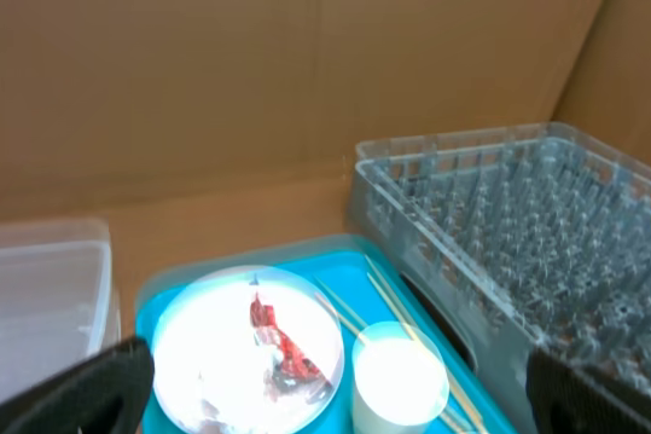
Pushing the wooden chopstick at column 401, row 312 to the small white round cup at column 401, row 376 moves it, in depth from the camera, closer
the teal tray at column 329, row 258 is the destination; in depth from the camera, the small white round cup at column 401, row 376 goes farther
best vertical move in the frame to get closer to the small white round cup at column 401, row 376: down
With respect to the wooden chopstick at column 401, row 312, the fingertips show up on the left side of the frame.
